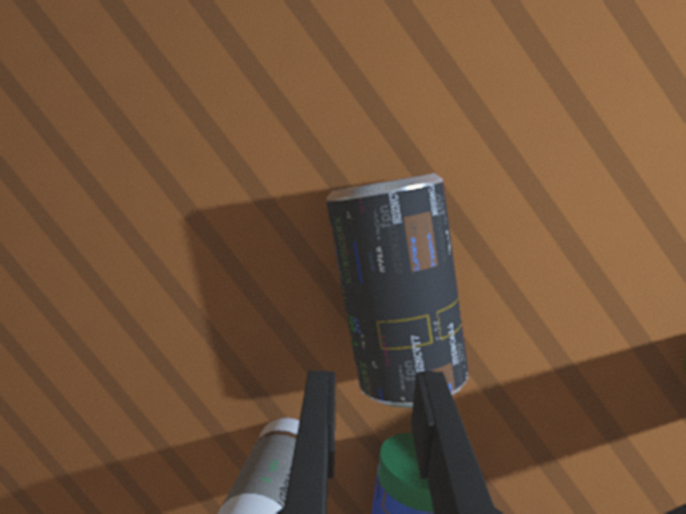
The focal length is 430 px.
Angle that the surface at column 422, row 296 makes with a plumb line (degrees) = 67
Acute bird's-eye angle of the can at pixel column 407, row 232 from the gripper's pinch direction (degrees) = 80
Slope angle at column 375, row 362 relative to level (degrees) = 32
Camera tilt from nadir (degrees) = 13
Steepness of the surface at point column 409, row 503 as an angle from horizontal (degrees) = 16
